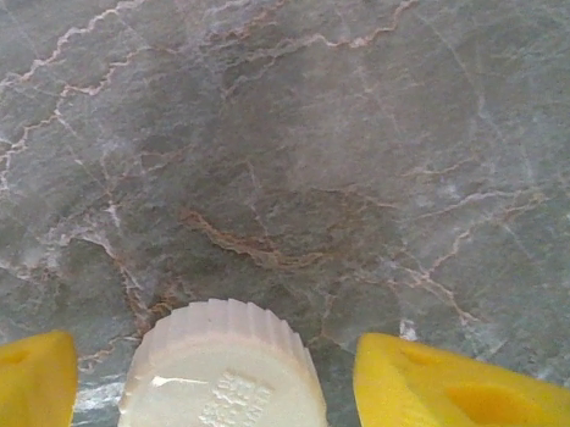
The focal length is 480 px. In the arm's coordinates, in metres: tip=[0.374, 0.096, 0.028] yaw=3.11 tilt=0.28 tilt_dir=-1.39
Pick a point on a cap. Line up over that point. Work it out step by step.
Cap: pixel (222, 376)
Going straight down, the gripper lands at: (216, 355)
Offset right in the image ≈ 0.001 m
Offset up in the image ≈ -0.002 m
Image right, in the arm's axes = (cos(yaw), sin(yaw)) = (cos(3.11), sin(3.11)) = (-1.000, 0.032)
Image up, in the arm's axes = (-sin(yaw), cos(yaw)) = (-0.032, -1.000)
Move = offset right × image right + offset up × image up = 0.001 × (-1.000, 0.032) + (-0.002) × (-0.032, -1.000) = (-0.001, 0.002) m
Goal = tip + move = (0.374, 0.096) + (-0.001, 0.002) = (0.373, 0.098) m
Distance to move = √((-0.001)² + 0.002²) = 0.002 m
Lined up before the move (within 0.02 m)? 0.002 < 0.02, so yes
